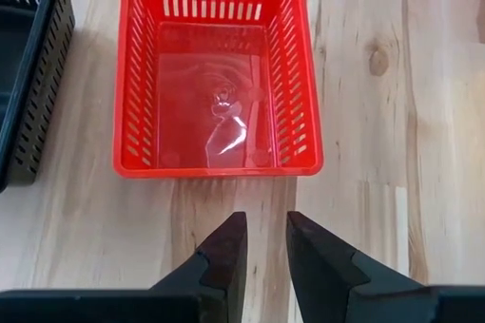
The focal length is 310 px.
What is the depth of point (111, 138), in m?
0.218
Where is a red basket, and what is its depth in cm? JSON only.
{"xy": [217, 118], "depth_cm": 23.0}
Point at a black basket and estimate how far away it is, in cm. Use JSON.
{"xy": [2, 37], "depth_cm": 22.2}
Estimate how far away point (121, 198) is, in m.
0.209
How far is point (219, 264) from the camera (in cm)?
6.7
